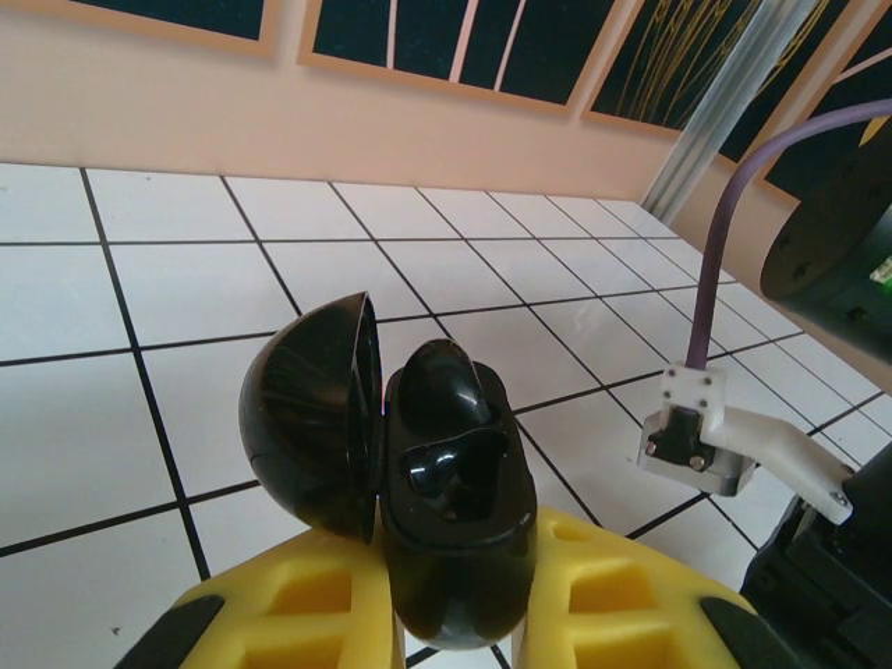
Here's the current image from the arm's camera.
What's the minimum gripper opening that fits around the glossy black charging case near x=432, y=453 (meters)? 0.046
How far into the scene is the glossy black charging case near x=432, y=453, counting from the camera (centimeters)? 7.5
